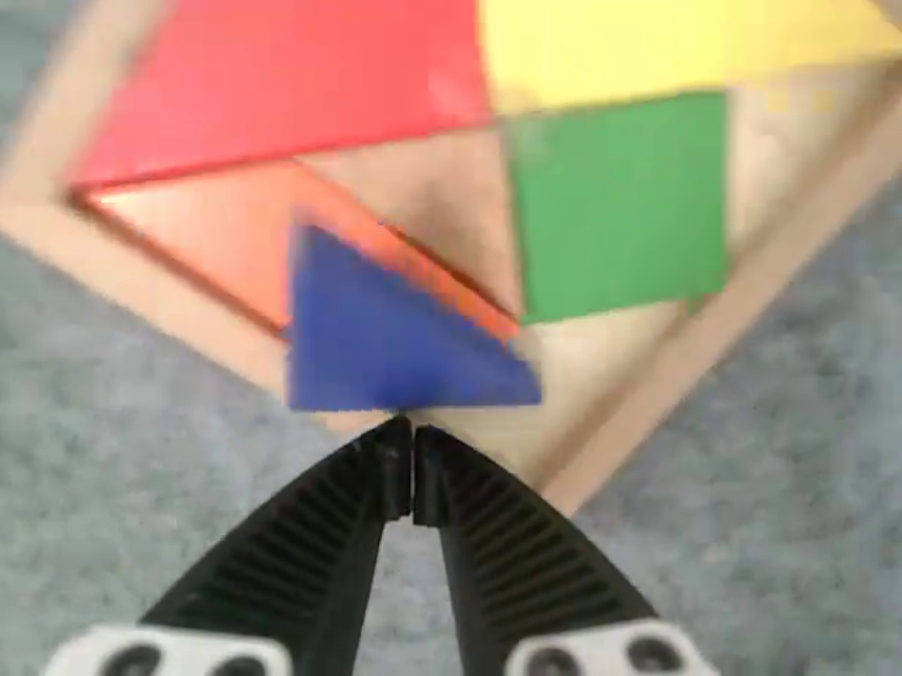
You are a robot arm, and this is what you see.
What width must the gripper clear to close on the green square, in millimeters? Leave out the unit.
37
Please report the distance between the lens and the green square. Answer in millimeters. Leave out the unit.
110
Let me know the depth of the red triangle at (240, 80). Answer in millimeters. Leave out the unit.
101
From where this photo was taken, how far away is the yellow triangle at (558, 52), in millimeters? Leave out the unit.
102
